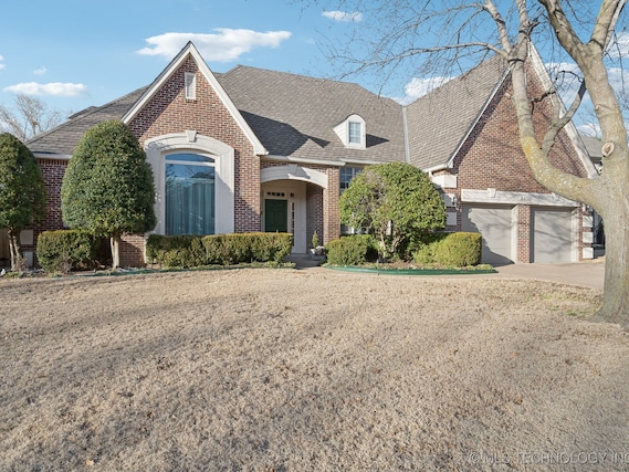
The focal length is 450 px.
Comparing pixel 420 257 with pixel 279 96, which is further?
pixel 279 96

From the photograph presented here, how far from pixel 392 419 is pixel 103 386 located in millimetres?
2344

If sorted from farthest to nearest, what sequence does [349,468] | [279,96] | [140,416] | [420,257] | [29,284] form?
[279,96]
[420,257]
[29,284]
[140,416]
[349,468]

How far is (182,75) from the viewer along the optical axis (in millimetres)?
13053

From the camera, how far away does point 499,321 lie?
6147mm

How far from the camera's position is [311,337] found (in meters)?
5.20

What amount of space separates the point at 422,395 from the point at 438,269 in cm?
894

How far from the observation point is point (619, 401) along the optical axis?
12.2ft

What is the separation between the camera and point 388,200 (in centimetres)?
1262

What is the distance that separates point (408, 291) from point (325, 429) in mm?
5475

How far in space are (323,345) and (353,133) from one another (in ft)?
41.7

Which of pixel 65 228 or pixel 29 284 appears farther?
pixel 65 228

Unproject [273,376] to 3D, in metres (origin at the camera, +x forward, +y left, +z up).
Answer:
(4.02, 0.36, -1.25)

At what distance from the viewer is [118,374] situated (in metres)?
3.98

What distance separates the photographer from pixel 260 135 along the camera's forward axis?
1501 centimetres

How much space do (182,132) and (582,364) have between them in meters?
11.4

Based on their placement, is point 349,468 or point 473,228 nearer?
point 349,468

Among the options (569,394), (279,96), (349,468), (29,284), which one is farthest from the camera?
(279,96)

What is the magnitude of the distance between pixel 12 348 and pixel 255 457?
11.3 ft

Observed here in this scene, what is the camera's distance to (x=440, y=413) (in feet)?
11.1

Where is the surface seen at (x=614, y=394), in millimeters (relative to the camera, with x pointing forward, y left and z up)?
(3866, -2565, -1353)

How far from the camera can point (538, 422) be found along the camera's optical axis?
3307 mm

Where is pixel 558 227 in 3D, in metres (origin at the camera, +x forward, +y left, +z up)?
(16.78, -9.08, 0.33)
